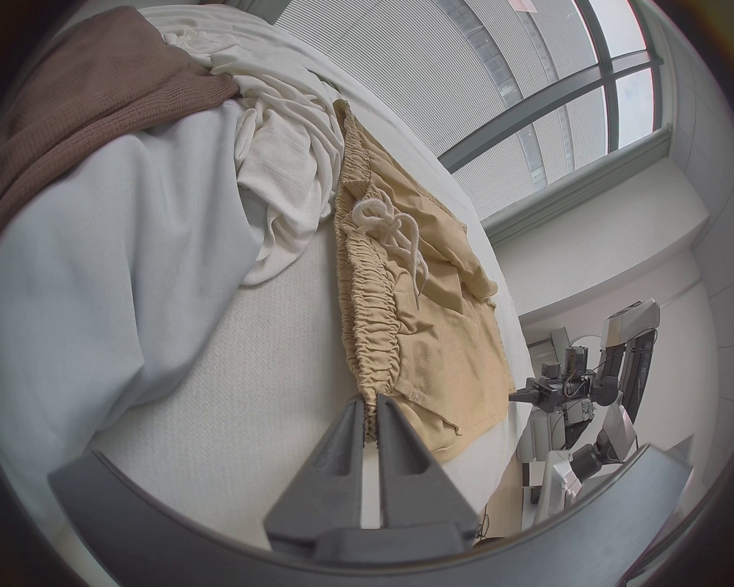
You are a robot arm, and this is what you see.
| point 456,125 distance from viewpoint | 100.5 cm |
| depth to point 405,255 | 14.9 cm |
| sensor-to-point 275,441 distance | 7.9 cm |
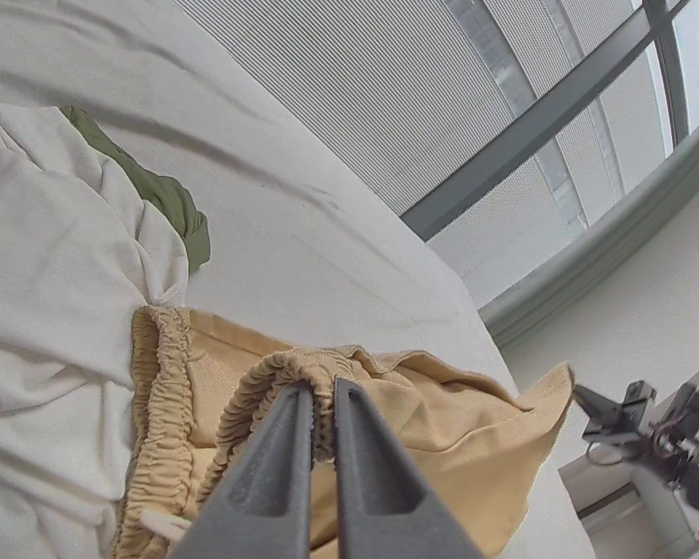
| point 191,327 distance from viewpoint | 20.9 cm |
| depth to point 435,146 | 129.7 cm |
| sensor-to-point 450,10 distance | 92.4 cm |
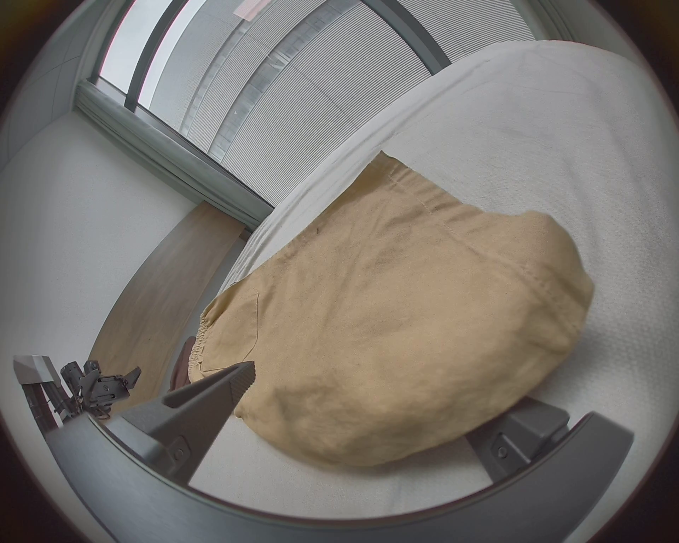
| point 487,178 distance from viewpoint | 9.8 cm |
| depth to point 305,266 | 22.3 cm |
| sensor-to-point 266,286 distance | 26.9 cm |
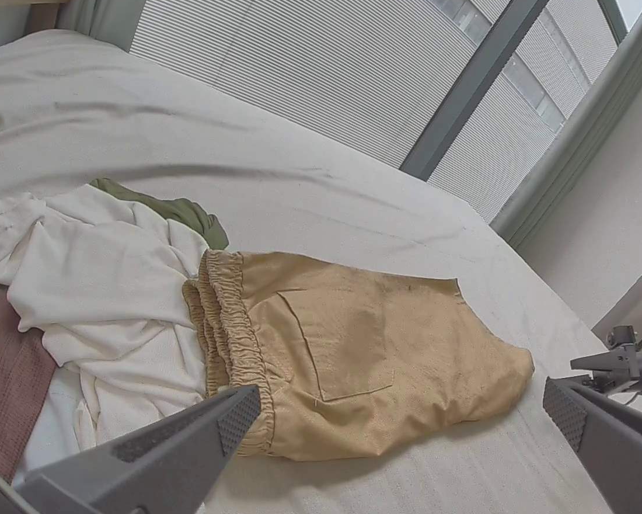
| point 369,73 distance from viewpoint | 113.2 cm |
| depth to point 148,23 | 82.8 cm |
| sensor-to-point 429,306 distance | 47.5 cm |
